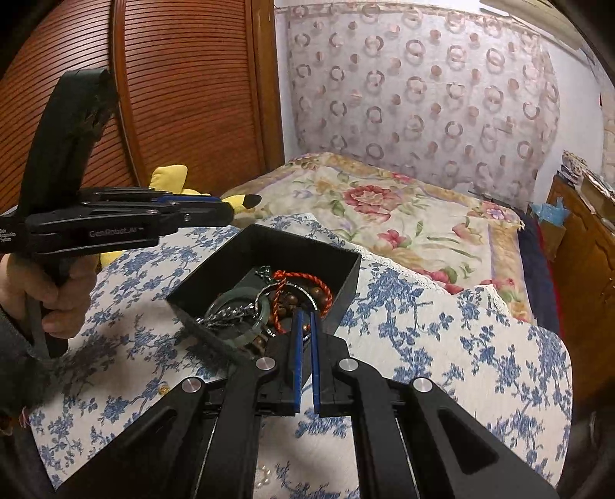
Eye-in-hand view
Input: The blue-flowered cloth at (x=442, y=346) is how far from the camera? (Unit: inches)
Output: Approximately 7.4 in
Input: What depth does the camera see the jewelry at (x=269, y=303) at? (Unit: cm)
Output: Approximately 21.6 cm
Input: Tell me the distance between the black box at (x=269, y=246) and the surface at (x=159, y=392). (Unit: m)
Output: Approximately 0.193 m
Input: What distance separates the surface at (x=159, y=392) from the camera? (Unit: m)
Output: Approximately 0.163 m
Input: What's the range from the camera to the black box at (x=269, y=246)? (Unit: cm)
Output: Approximately 25.7 cm
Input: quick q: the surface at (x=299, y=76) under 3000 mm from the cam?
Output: Yes
